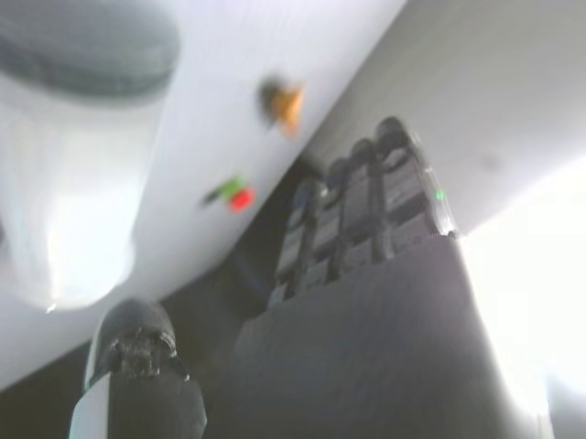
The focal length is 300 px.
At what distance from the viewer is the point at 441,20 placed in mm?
377

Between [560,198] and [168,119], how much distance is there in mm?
523

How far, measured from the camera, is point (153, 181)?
261mm

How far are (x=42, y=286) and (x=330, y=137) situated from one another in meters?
0.450

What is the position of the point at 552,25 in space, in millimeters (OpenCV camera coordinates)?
(277, -232, 329)

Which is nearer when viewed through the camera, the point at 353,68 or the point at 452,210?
the point at 353,68

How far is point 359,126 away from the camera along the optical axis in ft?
1.658

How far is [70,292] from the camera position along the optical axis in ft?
0.701

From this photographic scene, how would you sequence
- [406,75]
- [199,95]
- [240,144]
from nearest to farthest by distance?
1. [199,95]
2. [240,144]
3. [406,75]

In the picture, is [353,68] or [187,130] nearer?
[187,130]

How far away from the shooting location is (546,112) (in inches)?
15.09

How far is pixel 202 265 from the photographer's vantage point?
26.15 inches

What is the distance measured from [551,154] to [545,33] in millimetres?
156

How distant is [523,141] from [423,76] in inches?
6.63

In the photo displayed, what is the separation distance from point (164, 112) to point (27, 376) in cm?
58.4

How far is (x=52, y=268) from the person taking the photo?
18.7 centimetres

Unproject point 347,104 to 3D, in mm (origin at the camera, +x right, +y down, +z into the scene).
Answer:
(62, -205, 495)

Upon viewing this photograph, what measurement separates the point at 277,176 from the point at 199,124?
251 mm

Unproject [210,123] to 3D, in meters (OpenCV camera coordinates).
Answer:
(-0.082, -0.086, 0.245)

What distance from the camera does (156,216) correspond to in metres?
0.318

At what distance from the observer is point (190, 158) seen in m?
0.271

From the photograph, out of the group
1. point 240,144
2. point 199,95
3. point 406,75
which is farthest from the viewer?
point 406,75
